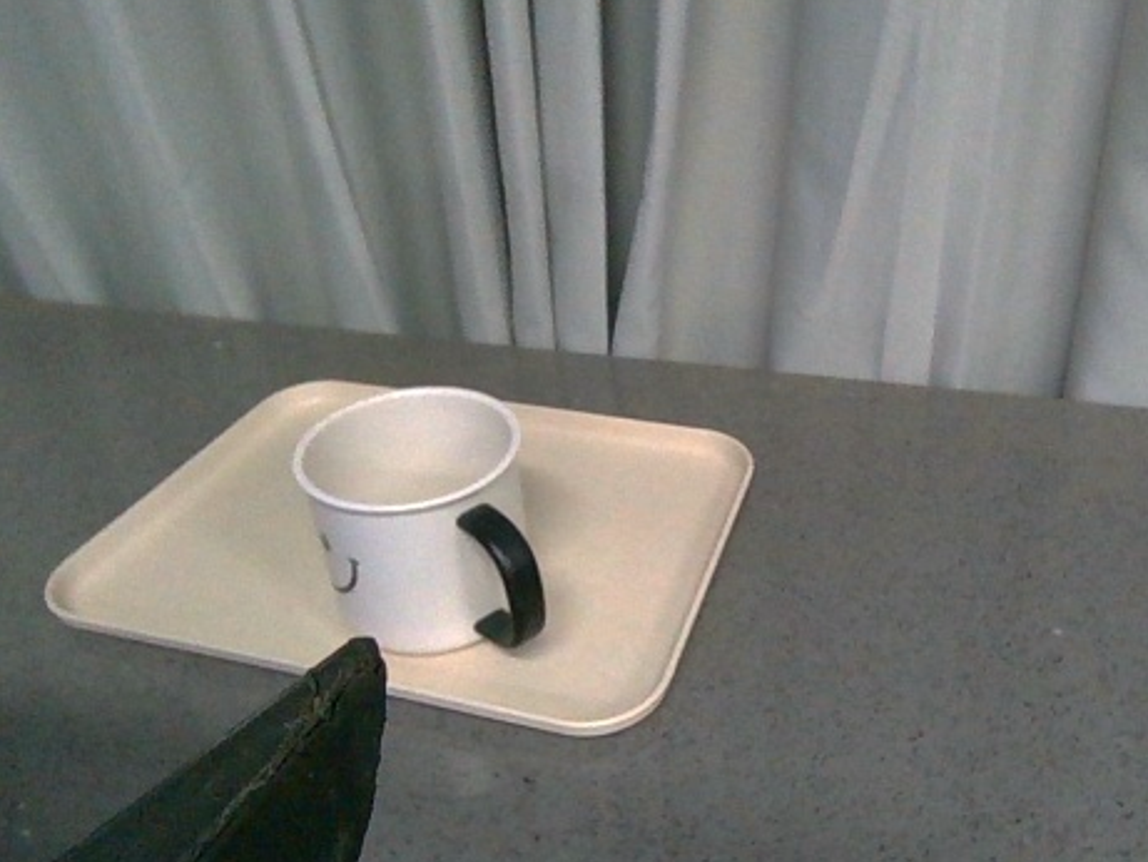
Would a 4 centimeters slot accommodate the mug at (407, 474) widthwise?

no

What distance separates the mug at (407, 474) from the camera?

48.0 centimeters

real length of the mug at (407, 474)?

12.2 centimeters

